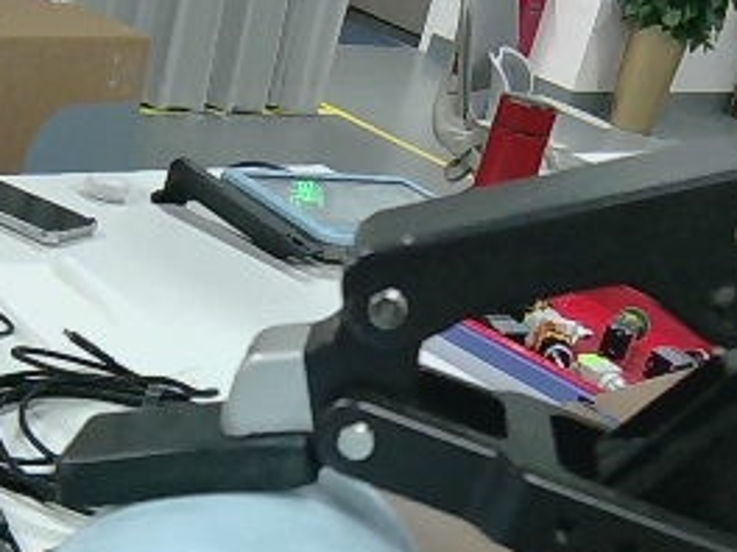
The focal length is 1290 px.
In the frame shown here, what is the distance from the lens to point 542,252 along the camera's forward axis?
0.556 feet

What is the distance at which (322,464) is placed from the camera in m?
0.18

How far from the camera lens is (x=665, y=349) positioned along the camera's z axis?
1.35 m

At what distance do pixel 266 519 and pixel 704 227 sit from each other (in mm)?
70

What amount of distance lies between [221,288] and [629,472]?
110.9 cm

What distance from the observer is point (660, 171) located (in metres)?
0.17

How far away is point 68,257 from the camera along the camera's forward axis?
124.1 cm

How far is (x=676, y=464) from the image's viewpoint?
0.583 feet

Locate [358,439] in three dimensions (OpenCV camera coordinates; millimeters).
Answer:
(-1, 22, 174)

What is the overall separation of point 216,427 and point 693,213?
0.240 feet

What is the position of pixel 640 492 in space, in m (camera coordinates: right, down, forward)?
(0.038, 0.030, 0.180)

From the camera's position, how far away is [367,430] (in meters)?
0.17

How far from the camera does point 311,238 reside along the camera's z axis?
1395mm

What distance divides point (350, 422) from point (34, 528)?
681 mm

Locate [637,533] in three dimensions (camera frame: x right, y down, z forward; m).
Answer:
(0.036, 0.034, 0.170)

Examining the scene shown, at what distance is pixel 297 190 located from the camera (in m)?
1.53
